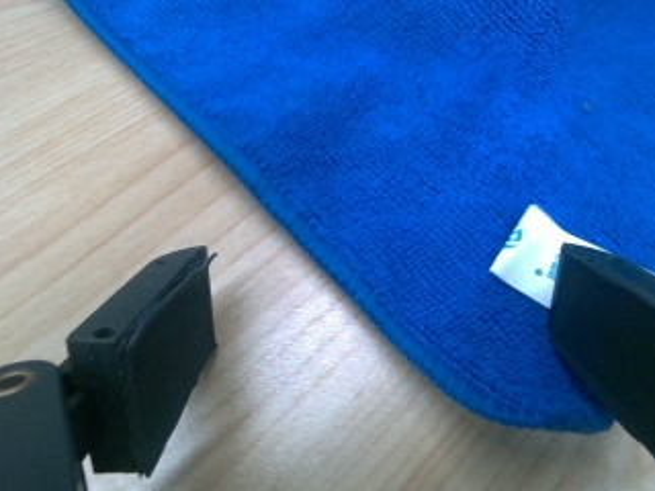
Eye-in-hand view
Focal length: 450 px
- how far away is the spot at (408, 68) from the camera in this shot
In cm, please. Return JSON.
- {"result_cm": 12.7}
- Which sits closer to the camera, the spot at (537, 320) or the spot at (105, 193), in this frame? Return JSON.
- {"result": "spot at (537, 320)"}
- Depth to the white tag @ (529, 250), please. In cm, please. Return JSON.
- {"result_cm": 9.8}
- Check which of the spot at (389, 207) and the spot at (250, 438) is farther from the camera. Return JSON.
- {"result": "spot at (389, 207)"}
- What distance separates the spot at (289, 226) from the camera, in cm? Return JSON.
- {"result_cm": 11.6}
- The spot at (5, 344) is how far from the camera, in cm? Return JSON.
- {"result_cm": 10.6}
